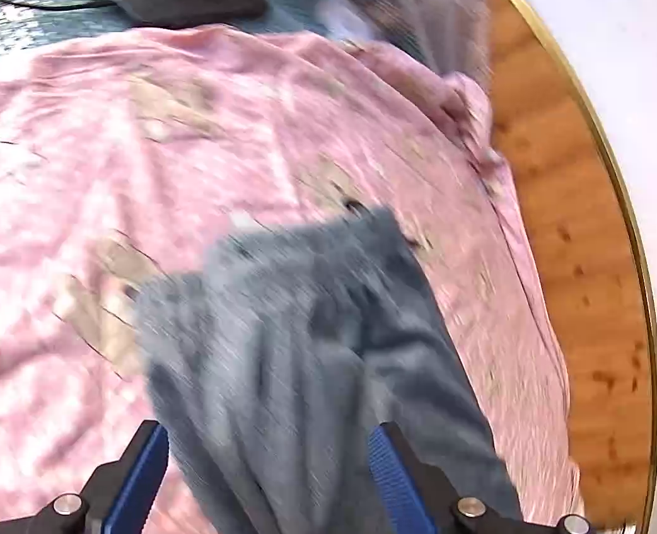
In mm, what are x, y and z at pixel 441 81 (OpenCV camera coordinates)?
(166, -264, 485)

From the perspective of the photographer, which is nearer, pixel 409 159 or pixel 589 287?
pixel 409 159

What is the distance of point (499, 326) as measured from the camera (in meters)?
0.441

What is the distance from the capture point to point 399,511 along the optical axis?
2.96 inches

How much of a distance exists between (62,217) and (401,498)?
160mm

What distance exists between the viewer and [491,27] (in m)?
0.493

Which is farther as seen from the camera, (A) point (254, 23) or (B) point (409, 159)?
(B) point (409, 159)

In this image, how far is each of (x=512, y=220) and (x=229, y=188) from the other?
1.709 feet

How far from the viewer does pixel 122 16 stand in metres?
0.196

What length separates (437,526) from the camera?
60 mm

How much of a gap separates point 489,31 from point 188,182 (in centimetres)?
57.3

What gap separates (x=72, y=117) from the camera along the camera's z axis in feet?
0.486

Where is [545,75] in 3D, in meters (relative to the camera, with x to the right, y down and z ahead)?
(0.353, -0.312, 0.486)

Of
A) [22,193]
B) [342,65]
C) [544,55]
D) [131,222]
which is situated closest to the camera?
[22,193]

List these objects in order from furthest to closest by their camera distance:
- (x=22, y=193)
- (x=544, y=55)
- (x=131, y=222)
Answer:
(x=544, y=55), (x=131, y=222), (x=22, y=193)

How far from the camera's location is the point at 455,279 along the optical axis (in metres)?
0.375

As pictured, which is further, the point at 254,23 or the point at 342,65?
the point at 342,65

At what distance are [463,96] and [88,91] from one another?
1.675ft

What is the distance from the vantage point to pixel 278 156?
0.802 feet

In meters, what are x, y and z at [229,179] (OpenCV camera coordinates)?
(-0.054, -0.050, 0.208)

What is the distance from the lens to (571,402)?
0.673m

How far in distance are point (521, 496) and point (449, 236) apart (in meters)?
0.347

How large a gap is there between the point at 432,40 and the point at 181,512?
617mm
